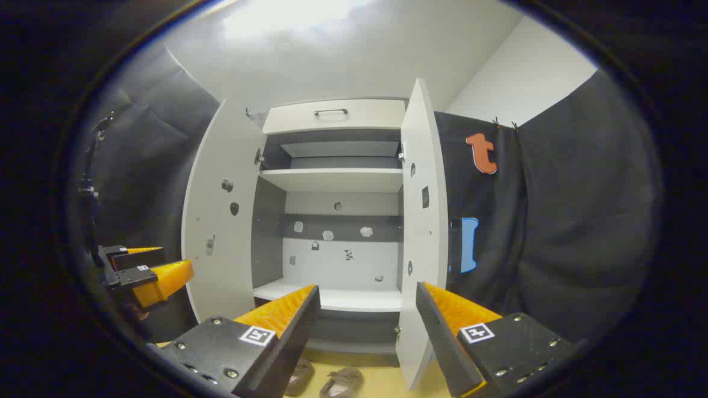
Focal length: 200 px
Q: Report the depth value at the door seen at (423, 226). A rough figure will do. Answer in a sentence.
A: The door seen at (423, 226) has a depth from the camera of 32 cm.
Q: The open cabinet seen at (332, 180) is less than 100 cm from camera, true?
A: yes
Q: Roughly how far is the open cabinet seen at (332, 180) from the door seen at (423, 226) in the actual scene? A rough figure will do. Answer in a sentence.
A: The vector from the open cabinet seen at (332, 180) to the door seen at (423, 226) has a length of 41 cm.
Q: Let me check the distance from the spot at pixel (351, 196) to the spot at pixel (477, 320). A rough figure will do. Answer in a sentence.
A: The real-world distance between the spot at pixel (351, 196) and the spot at pixel (477, 320) is approximately 75 cm.
